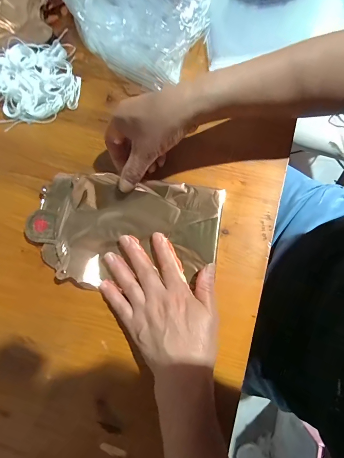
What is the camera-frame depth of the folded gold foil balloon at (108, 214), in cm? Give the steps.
Opposite edges: (26, 220), (217, 247)
Physical size across the view ≈ 22.9 cm
Size in the image = √((217 − 26)² + (247 − 220)²) = 193 px
Focal length ≈ 260 px
Depth = focal length × physical size ÷ size in the image = 260 × 22.9 ÷ 193 = 30.8 cm
